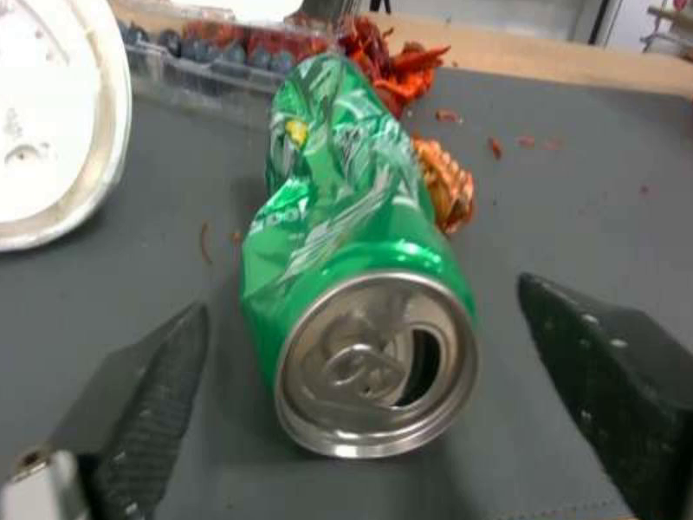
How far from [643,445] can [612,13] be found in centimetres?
331.9

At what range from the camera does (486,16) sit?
2.716 metres

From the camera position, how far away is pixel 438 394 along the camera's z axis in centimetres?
11.6

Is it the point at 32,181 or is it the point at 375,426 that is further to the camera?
the point at 32,181

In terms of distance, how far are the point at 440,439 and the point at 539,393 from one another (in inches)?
1.81

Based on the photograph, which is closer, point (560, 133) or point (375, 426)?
point (375, 426)

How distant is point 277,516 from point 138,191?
148 mm

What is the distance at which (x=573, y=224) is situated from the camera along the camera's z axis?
25.4 cm

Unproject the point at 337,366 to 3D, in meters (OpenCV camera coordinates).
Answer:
(-0.002, 0.020, 0.105)

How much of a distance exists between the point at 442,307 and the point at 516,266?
0.129 metres

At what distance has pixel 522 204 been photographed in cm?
26.3

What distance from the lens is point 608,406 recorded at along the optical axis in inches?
3.57

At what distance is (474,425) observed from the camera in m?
0.141

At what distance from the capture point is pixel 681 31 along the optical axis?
1405mm

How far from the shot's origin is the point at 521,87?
0.464m

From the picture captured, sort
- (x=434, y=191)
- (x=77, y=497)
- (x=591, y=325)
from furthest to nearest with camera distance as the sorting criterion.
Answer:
(x=434, y=191) → (x=591, y=325) → (x=77, y=497)

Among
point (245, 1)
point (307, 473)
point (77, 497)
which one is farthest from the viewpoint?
point (245, 1)

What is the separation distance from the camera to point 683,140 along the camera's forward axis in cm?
41.7

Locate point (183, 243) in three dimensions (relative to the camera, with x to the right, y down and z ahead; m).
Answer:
(-0.072, -0.005, 0.182)

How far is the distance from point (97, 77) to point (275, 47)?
19.8 cm

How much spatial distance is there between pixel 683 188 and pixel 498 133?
5.37 inches

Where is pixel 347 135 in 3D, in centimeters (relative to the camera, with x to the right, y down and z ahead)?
(0.0, -3.6, 16.2)

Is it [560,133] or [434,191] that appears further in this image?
[560,133]
